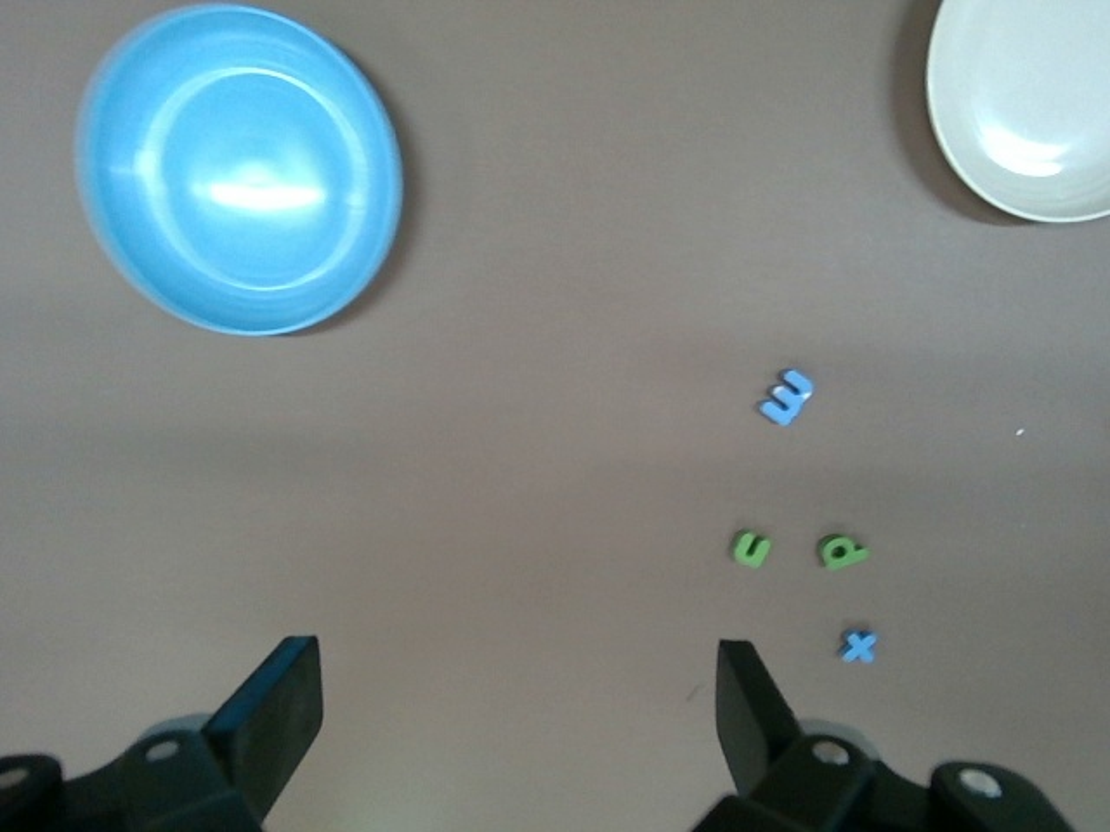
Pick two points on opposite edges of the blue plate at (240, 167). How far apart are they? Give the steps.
Real size ≈ 19.9 cm
Opposite edges: (158, 303), (319, 36)
Apparent size = √((319 - 158)² + (303 - 36)²) = 312 px
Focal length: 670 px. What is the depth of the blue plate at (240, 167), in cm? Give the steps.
Distance from the camera = focal length × real size / apparent size = 670 × 19.9 / 312 = 42.7 cm
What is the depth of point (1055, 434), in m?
0.497
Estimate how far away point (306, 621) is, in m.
0.517
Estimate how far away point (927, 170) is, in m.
0.453
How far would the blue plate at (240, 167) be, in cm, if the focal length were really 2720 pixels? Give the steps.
Distance from the camera = focal length × real size / apparent size = 2720 × 19.9 / 312 = 173.5 cm
